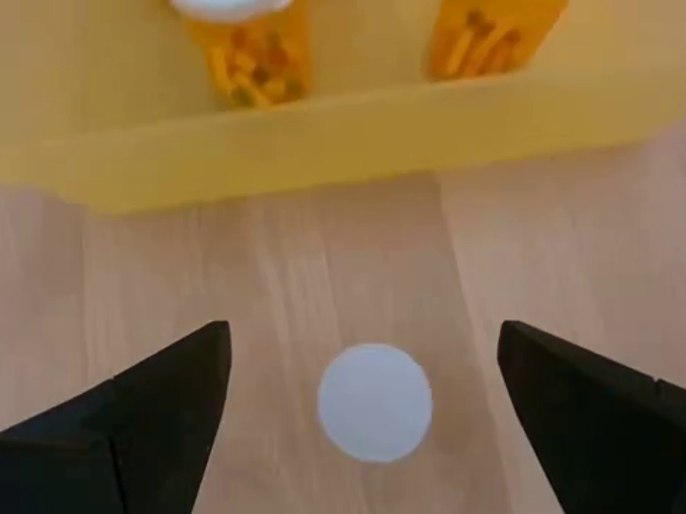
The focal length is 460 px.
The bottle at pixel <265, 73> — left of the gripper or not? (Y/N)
Y
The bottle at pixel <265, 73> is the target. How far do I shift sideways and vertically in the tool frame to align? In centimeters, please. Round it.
left by 3, up by 6
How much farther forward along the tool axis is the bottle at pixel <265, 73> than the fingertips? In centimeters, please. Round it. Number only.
9
